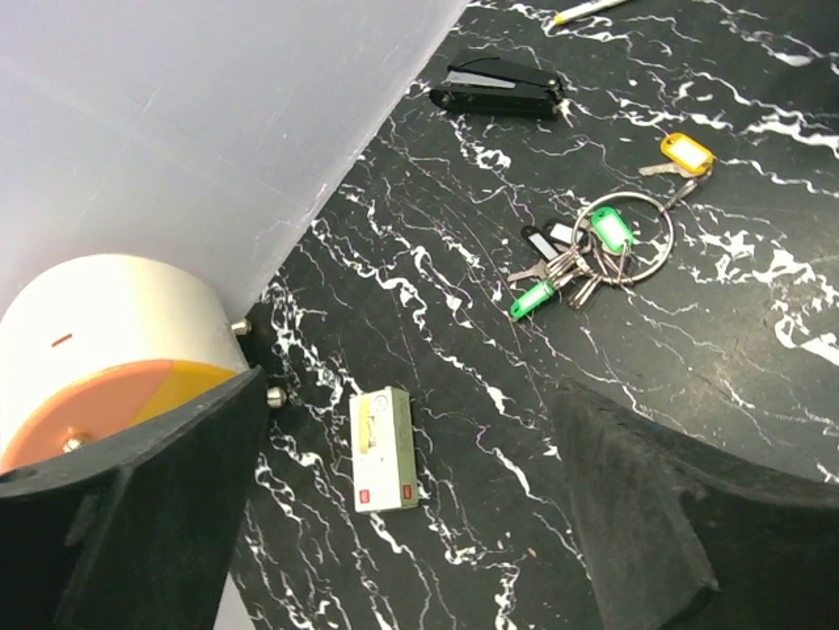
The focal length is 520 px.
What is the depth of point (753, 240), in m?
0.393
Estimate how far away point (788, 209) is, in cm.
38.4
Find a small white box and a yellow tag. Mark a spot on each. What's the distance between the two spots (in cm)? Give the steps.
Small white box: pixel (380, 414), depth ≈ 50.1 cm
Yellow tag: pixel (683, 150), depth ≈ 43.3 cm
Gap across the image ≈ 35.2 cm
Depth gap = 50.1 − 43.3 = 6.8 cm
Total distance = √(gap across the image² + depth gap²) = √(35.2² + 6.8²) = 35.9 cm
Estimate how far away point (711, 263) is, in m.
0.405
